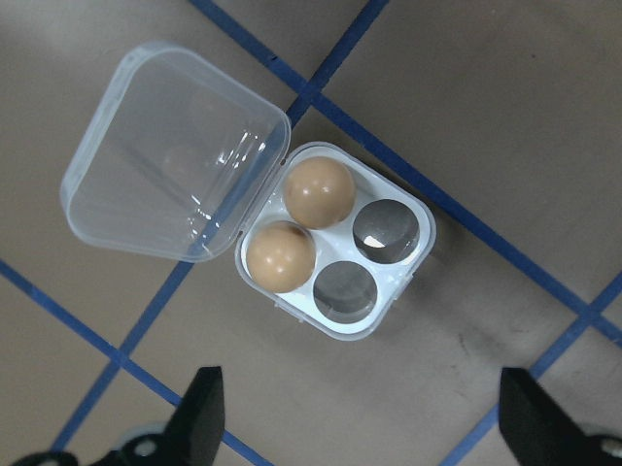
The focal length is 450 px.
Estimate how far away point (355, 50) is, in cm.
28.5
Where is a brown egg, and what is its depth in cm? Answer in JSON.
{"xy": [321, 188], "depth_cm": 24.2}
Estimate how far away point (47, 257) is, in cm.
32.7
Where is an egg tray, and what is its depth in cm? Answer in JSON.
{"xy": [337, 252], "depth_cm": 27.7}
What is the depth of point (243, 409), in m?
0.335
